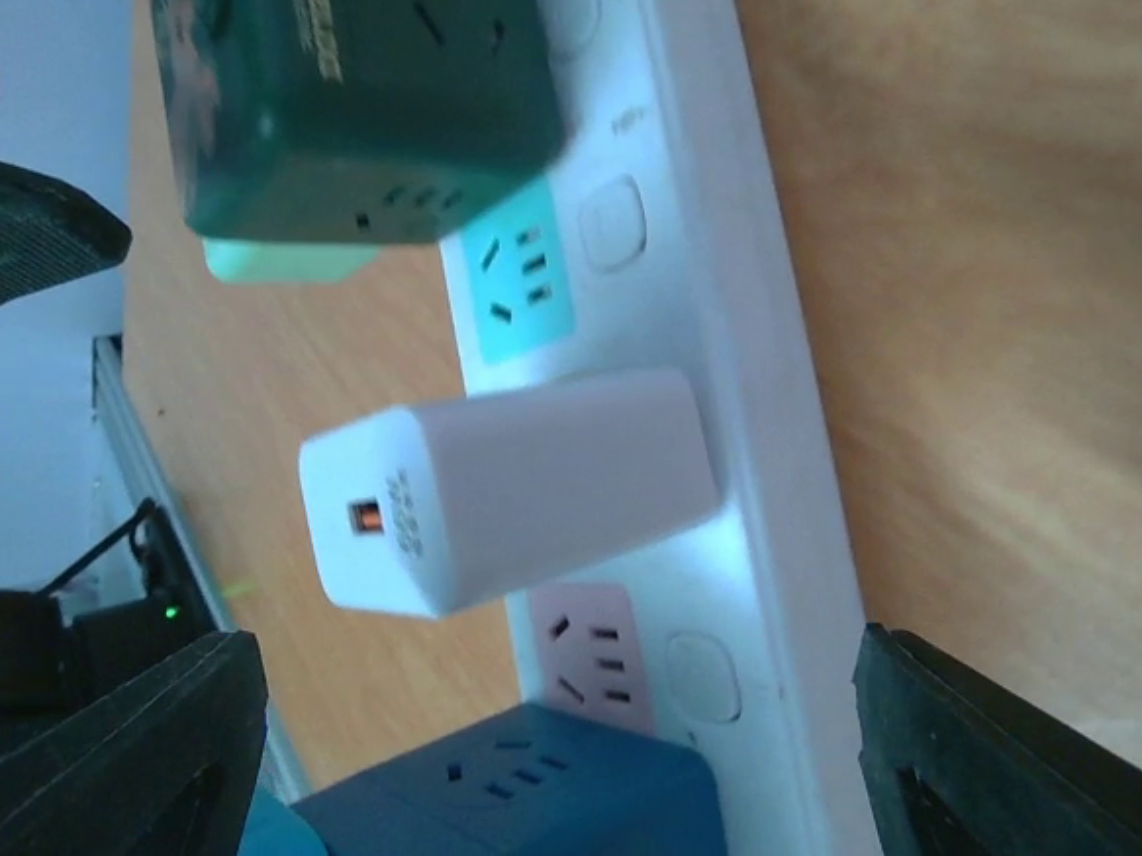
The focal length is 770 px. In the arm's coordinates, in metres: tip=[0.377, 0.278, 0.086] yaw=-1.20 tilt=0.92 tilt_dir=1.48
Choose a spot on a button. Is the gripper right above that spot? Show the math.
Button: at (698, 659)
Where the gripper would land: (803, 579)
Gap right in the image ~ -0.015 m
Gap up in the image ~ -0.016 m
Image right, in the arm's axes = (cos(yaw), sin(yaw)) = (cos(-1.20), sin(-1.20)) = (0.362, -0.932)
Image up, in the arm's axes = (-sin(yaw), cos(yaw)) = (0.932, 0.362)
Move = gap right * image right + gap up * image up = -0.015 * (0.362, -0.932) + (-0.016) * (0.932, 0.362) = (-0.020, 0.008) m
New position = tip + move = (0.377, 0.278) + (-0.020, 0.008) = (0.357, 0.286) m
Length of the move = sqrt((-0.020)**2 + 0.008**2) = 0.022 m
Lined up (within 0.02 m)? 0.022 >= 0.02, so no
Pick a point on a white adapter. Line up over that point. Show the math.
White adapter: at (449, 506)
Where the gripper would land: (803, 579)
Gap right in the image ~ -0.015 m
Gap up in the image ~ 0.019 m
Image right, in the arm's axes = (cos(yaw), sin(yaw)) = (cos(-1.20), sin(-1.20)) = (0.362, -0.932)
Image up, in the arm's axes = (-sin(yaw), cos(yaw)) = (0.932, 0.362)
Move = gap right * image right + gap up * image up = -0.015 * (0.362, -0.932) + 0.019 * (0.932, 0.362) = (0.012, 0.021) m
New position = tip + move = (0.377, 0.278) + (0.012, 0.021) = (0.389, 0.299) m
Length of the move = sqrt(0.012**2 + 0.021**2) = 0.024 m
Lined up before moving (within 0.02 m)? 0.024 >= 0.02, so no
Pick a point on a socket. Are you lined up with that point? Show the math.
Socket: at (670, 237)
Where the gripper would land: (803, 579)
Gap right in the image ~ -0.019 m
Gap up in the image ~ 0.058 m
Image right, in the arm's axes = (cos(yaw), sin(yaw)) = (cos(-1.20), sin(-1.20)) = (0.362, -0.932)
Image up, in the arm's axes = (-sin(yaw), cos(yaw)) = (0.932, 0.362)
Move = gap right * image right + gap up * image up = -0.019 * (0.362, -0.932) + 0.058 * (0.932, 0.362) = (0.047, 0.039) m
New position = tip + move = (0.377, 0.278) + (0.047, 0.039) = (0.424, 0.317) m
Length of the move = sqrt(0.047**2 + 0.039**2) = 0.061 m
Lined up (within 0.02 m)? 0.061 >= 0.02, so no
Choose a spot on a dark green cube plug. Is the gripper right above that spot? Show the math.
Dark green cube plug: at (357, 79)
Where the gripper would land: (803, 579)
Gap right in the image ~ -0.046 m
Gap up in the image ~ 0.082 m
Image right, in the arm's axes = (cos(yaw), sin(yaw)) = (cos(-1.20), sin(-1.20)) = (0.362, -0.932)
Image up, in the arm's axes = (-sin(yaw), cos(yaw)) = (0.932, 0.362)
Move = gap right * image right + gap up * image up = -0.046 * (0.362, -0.932) + 0.082 * (0.932, 0.362) = (0.060, 0.073) m
New position = tip + move = (0.377, 0.278) + (0.060, 0.073) = (0.437, 0.351) m
Length of the move = sqrt(0.060**2 + 0.073**2) = 0.094 m
Lined up (within 0.02 m)? 0.094 >= 0.02, so no
